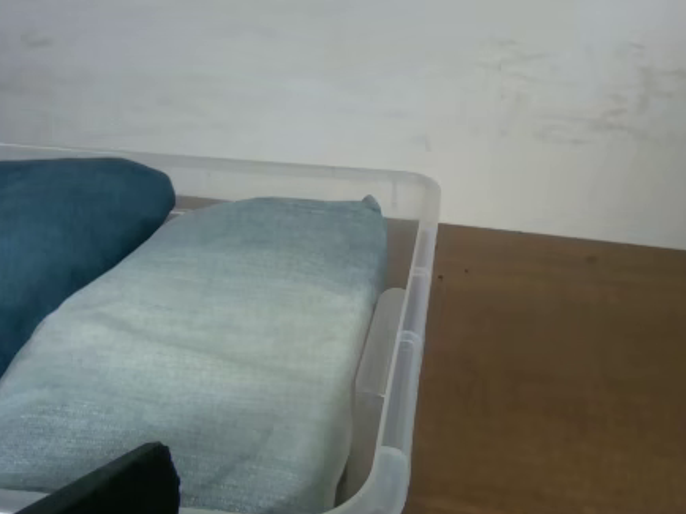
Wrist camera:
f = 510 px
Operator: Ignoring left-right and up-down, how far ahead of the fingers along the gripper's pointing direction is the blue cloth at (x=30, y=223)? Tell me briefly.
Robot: 184 millimeters in the pointing direction.
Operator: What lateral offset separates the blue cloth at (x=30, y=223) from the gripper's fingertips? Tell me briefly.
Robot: For the blue cloth at (x=30, y=223): 207 millimeters left.
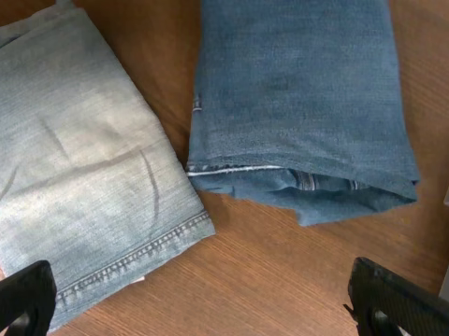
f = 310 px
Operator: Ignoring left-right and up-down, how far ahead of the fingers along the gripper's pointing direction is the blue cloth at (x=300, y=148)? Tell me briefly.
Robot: 153 millimeters in the pointing direction.
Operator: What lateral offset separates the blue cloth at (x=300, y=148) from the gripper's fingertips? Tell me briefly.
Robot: For the blue cloth at (x=300, y=148): 76 millimeters right.
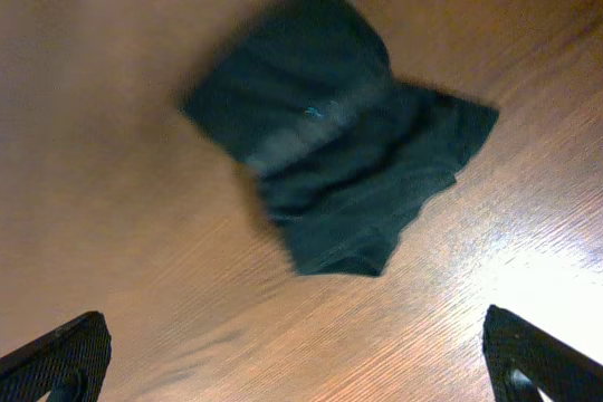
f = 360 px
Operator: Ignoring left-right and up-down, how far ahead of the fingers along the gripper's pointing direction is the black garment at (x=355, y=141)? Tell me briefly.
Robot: 151 millimeters in the pointing direction.
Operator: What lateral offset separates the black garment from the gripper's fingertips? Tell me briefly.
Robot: For the black garment: 46 millimeters right.
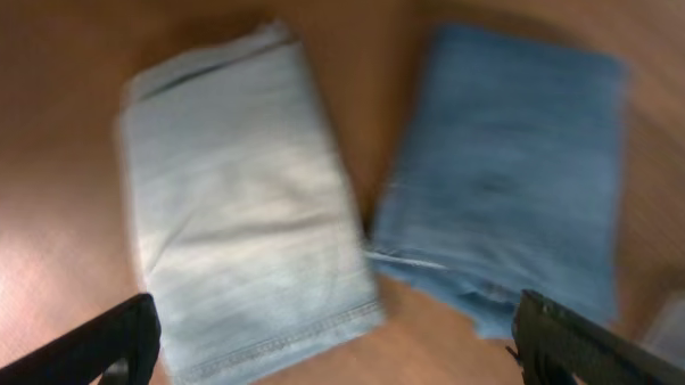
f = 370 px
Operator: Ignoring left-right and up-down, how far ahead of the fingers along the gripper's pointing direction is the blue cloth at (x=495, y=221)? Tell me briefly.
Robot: 161 millimeters in the pointing direction.
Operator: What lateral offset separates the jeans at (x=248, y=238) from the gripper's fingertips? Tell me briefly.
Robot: For the jeans at (x=248, y=238): 66 millimeters left.
